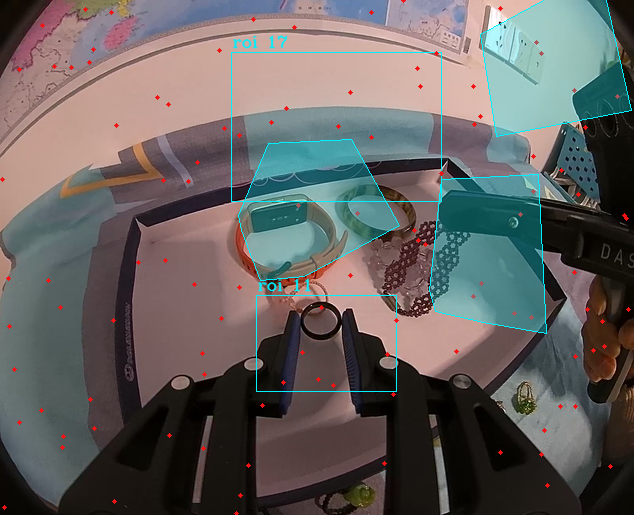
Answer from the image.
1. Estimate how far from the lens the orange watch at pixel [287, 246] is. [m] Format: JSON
{"answer_m": 0.168}
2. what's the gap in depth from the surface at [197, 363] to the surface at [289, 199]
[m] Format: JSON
{"answer_m": 0.050}
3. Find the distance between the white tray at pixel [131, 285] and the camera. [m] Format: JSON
{"answer_m": 0.119}
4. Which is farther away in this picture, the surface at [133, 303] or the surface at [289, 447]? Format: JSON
{"answer": "surface at [133, 303]"}
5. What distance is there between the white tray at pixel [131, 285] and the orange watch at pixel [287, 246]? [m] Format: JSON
{"answer_m": 0.111}
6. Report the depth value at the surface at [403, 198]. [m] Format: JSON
{"answer_m": 0.198}
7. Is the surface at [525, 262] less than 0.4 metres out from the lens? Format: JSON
{"answer": true}
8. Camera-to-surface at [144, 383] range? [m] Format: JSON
{"answer_m": 0.090}
